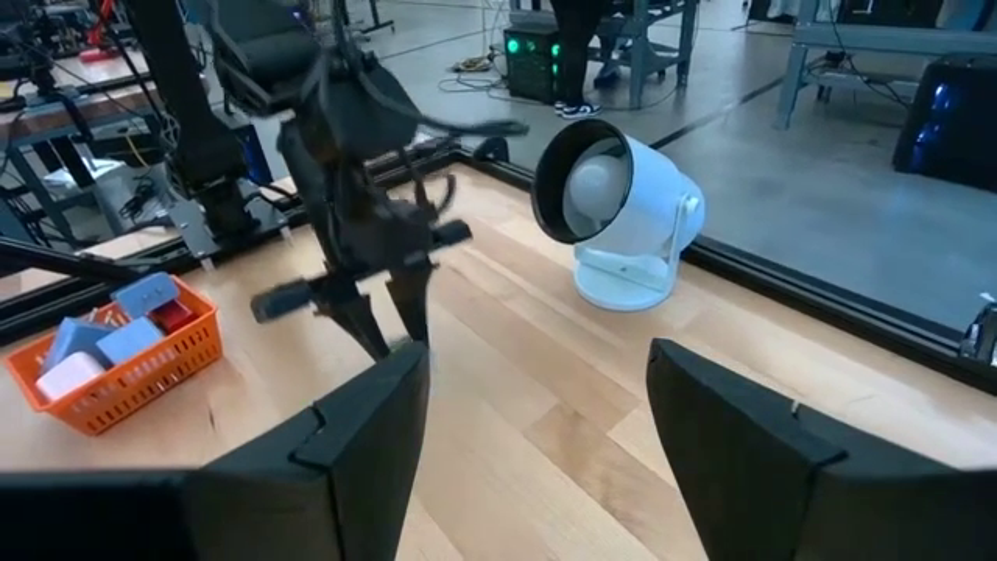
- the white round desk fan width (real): 0.158 metres.
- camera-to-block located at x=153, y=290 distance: 0.499 metres.
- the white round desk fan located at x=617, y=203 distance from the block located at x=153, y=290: 0.457 metres.
